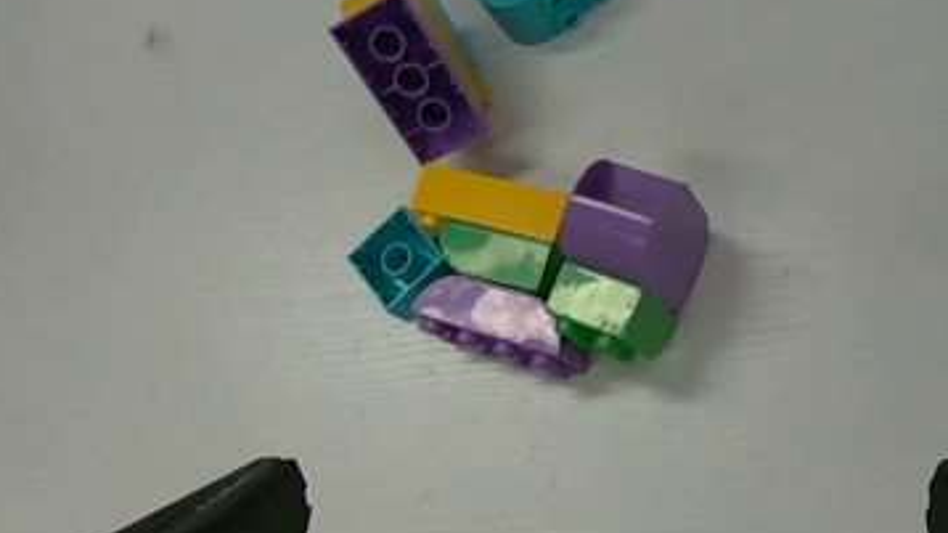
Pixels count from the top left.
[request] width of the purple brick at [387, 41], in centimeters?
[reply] ~3.2 centimeters.
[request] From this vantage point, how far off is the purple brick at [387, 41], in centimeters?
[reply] ~39.4 centimeters.
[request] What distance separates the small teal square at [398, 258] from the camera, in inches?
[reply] ~16.4 inches.
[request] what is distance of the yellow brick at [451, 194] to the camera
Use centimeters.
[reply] ~39.7 centimeters.
